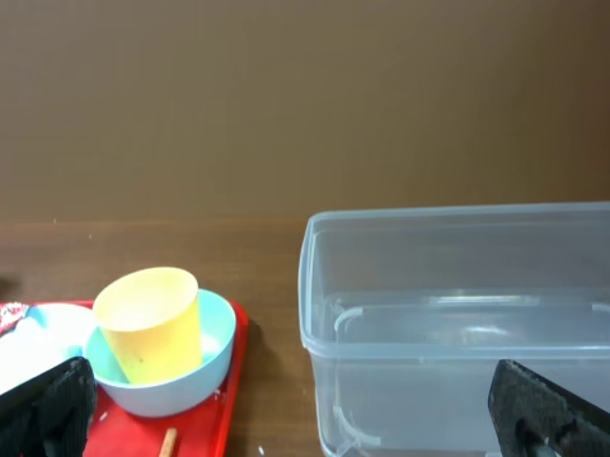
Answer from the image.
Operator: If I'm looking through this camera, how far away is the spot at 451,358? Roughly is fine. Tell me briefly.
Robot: Roughly 22cm.
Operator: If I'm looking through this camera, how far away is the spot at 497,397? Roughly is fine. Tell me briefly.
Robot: Roughly 9cm.
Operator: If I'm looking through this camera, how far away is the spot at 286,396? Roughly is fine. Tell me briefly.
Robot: Roughly 33cm.
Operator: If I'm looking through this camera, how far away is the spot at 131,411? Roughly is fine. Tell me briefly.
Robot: Roughly 31cm.
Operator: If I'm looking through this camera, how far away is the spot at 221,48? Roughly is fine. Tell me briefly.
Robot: Roughly 54cm.
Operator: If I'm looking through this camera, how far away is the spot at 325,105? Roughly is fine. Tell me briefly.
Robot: Roughly 57cm.
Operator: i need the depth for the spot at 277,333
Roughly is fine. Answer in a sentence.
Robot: It's about 40cm away.
